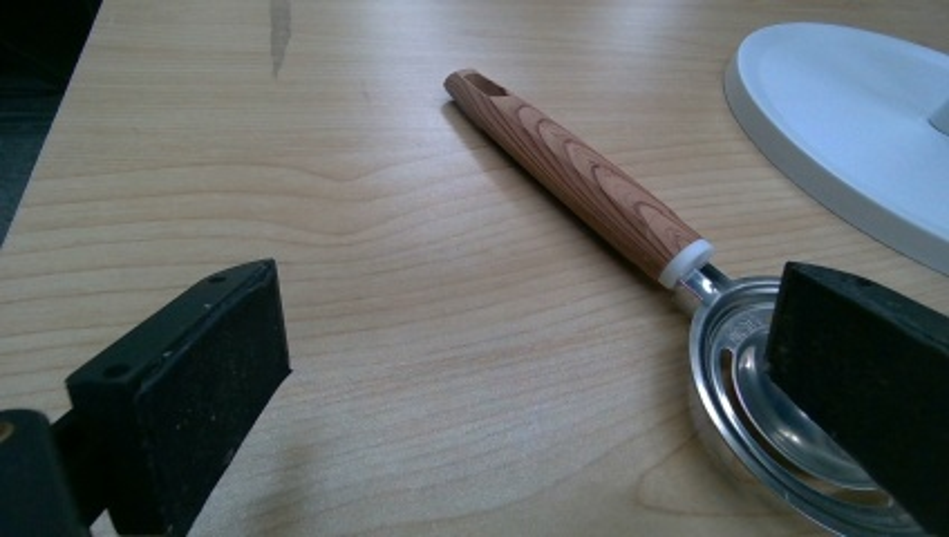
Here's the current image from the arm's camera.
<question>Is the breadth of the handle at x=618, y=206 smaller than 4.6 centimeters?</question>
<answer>yes</answer>
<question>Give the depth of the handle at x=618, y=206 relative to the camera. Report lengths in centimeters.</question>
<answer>15</answer>
